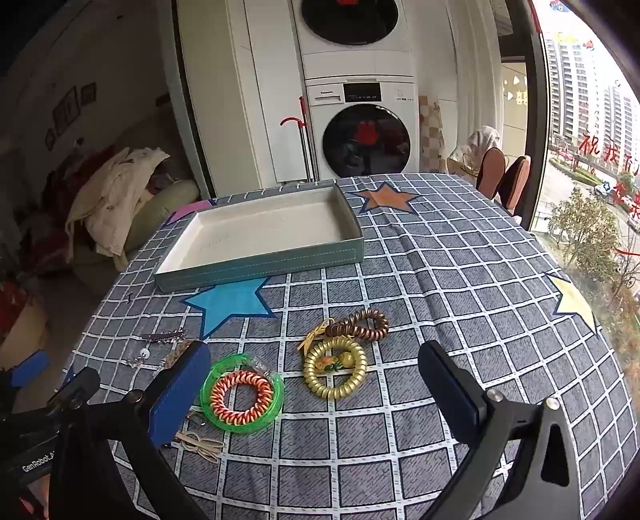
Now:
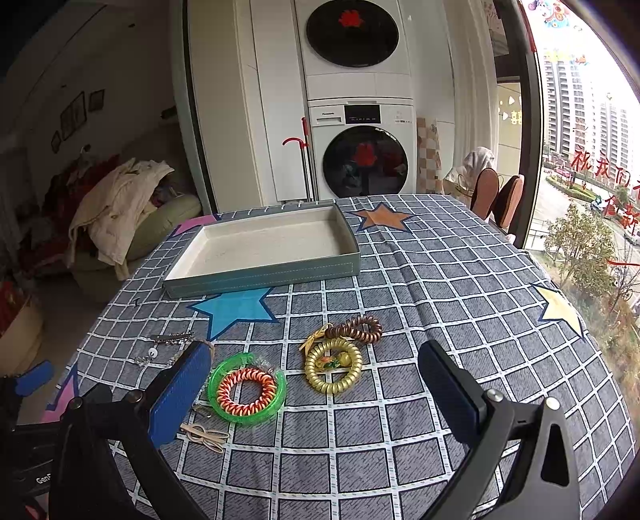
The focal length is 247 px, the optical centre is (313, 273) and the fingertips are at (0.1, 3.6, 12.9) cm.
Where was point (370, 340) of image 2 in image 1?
[375, 338]
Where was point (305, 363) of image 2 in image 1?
[304, 364]
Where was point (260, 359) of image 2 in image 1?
[254, 360]
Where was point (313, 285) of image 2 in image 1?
[312, 274]
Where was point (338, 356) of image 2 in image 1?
[340, 357]
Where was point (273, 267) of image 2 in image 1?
[270, 255]
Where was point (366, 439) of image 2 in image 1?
[370, 449]
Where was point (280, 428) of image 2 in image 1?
[277, 437]
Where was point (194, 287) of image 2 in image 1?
[186, 280]
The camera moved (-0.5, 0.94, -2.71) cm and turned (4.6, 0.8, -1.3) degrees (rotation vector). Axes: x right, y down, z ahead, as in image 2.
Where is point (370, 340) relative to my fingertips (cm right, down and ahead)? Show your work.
Match in image 1: (375, 338)
Lens distortion: small
With the camera's turn undone = (375, 338) rotated by (-4.6, -0.8, 1.3) degrees = (371, 361)
Disparity in y = 361 - 340 = 21 px
Pixels from centre = 361 - 273 = 88 px
Depth = (focal length · move down - pixels from centre · move ahead) / disparity = (247 · 0.94 - 88 · (-2.71)) / 21 = (232.18 - (-238.48)) / 21 = 470.66 / 21 = 22.4 cm
Right of the camera ≈ 5.4 cm
Down from the camera ≈ 6.4 cm
Offset = (right, down, depth) - fingertips = (5.4, 6.4, 22.4) - (0.1, 3.6, 12.9) = (5.3, 2.8, 9.5) cm
Between the fingers? no
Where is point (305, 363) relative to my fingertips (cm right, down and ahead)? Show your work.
Match in image 1: (304, 364)
Lens distortion: small
With the camera's turn undone = (304, 364) rotated by (-4.6, -0.8, 1.3) degrees = (298, 387)
Disparity in y = 387 - 363 = 24 px
Pixels from centre = 387 - 273 = 114 px
Depth = (focal length · move down - pixels from centre · move ahead) / disparity = (247 · 0.94 - 114 · (-2.71)) / 24 = (232.18 - (-308.94)) / 24 = 541.12 / 24 = 22.5 cm
Right of the camera ≈ -0.7 cm
Down from the camera ≈ 8.6 cm
Offset = (right, down, depth) - fingertips = (-0.7, 8.6, 22.5) - (0.1, 3.6, 12.9) = (-0.8, 5.0, 9.6) cm
Between the fingers? no
